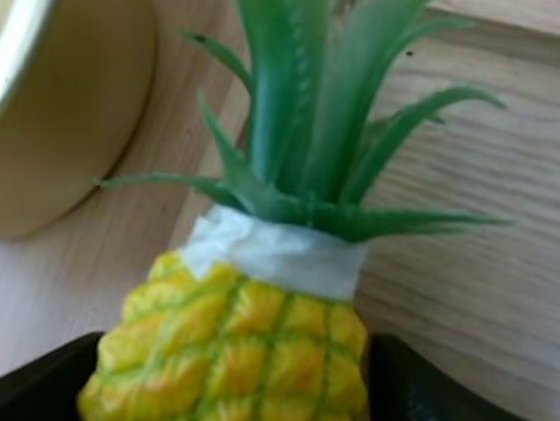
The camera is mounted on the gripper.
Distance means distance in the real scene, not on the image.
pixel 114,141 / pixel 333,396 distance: 11 centimeters
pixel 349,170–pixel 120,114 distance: 9 centimeters
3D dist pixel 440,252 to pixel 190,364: 8 centimeters
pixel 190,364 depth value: 7 centimeters
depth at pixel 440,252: 12 centimeters
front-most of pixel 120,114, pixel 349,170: Pixel 349,170
